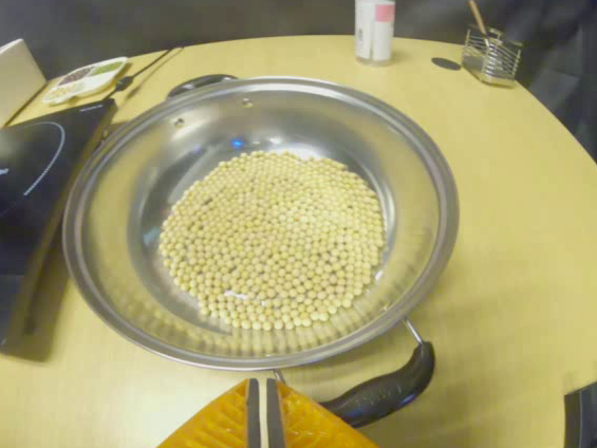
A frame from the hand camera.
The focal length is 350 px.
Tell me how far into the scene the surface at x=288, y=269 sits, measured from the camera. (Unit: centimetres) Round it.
Roughly 24 centimetres from the viewpoint.
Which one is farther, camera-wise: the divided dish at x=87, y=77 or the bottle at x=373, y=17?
Probably the divided dish.
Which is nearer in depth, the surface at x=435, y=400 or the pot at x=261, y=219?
The surface at x=435, y=400, I think.
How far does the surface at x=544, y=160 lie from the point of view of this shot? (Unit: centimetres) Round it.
Looks like 35 centimetres.
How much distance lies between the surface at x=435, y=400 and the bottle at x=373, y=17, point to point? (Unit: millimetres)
About 537 millimetres apart.
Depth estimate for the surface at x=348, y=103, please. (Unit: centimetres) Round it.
It's roughly 29 centimetres from the lens.
